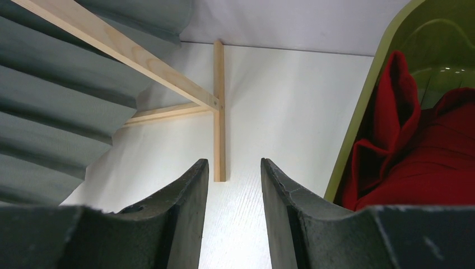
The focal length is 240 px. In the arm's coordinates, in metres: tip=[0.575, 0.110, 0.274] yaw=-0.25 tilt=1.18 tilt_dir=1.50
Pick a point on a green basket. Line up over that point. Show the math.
Green basket: pixel (429, 32)
Going straight down, the gripper lands at: (298, 184)
Gap right in the image ≈ 0.160 m
Gap up in the image ≈ 0.145 m
Image right, in the arm's axes = (cos(yaw), sin(yaw)) = (cos(-0.25), sin(-0.25)) = (0.969, -0.247)
Image up, in the arm's axes = (-sin(yaw), cos(yaw)) = (0.247, 0.969)
Move = gap right * image right + gap up * image up = 0.160 * (0.969, -0.247) + 0.145 * (0.247, 0.969) = (0.191, 0.101) m
Goal = tip + move = (0.575, 0.110) + (0.191, 0.101) = (0.766, 0.211) m
Distance to move = sqrt(0.191^2 + 0.101^2) = 0.216 m
Already lined up (within 0.02 m)? 0.216 >= 0.02, so no
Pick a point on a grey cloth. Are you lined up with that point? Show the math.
Grey cloth: pixel (70, 89)
Going straight down, the gripper lands at: (298, 184)
Gap right in the image ≈ -0.279 m
Gap up in the image ≈ 0.125 m
Image right, in the arm's axes = (cos(yaw), sin(yaw)) = (cos(-0.25), sin(-0.25)) = (0.969, -0.247)
Image up, in the arm's axes = (-sin(yaw), cos(yaw)) = (0.247, 0.969)
Move = gap right * image right + gap up * image up = -0.279 * (0.969, -0.247) + 0.125 * (0.247, 0.969) = (-0.239, 0.190) m
Goal = tip + move = (0.575, 0.110) + (-0.239, 0.190) = (0.336, 0.300) m
Distance to move = sqrt((-0.239)^2 + 0.190^2) = 0.305 m
Lined up (within 0.02 m)? 0.305 >= 0.02, so no
